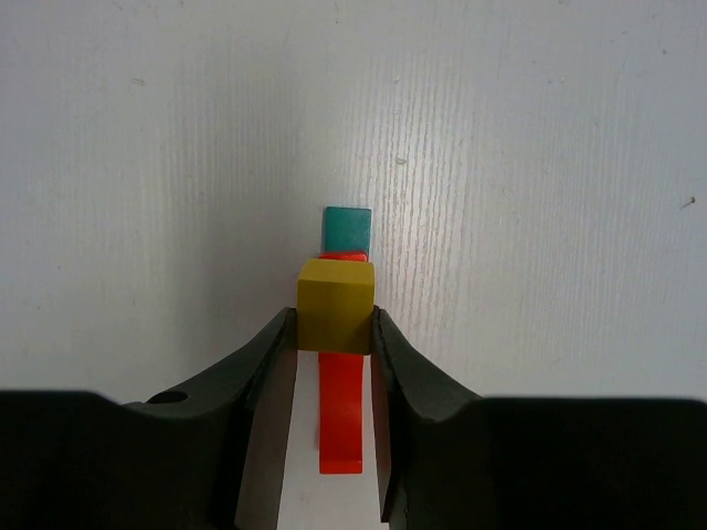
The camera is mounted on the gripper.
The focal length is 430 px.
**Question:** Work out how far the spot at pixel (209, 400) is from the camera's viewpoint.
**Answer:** 7.3 centimeters

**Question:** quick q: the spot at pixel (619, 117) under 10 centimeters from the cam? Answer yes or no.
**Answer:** no

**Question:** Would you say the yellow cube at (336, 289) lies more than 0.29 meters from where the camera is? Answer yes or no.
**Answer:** no

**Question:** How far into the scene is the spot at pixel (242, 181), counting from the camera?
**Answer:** 24.7 centimeters

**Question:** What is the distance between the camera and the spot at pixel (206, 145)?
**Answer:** 24.4 centimeters

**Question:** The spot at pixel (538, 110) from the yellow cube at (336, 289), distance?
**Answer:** 18.7 centimeters

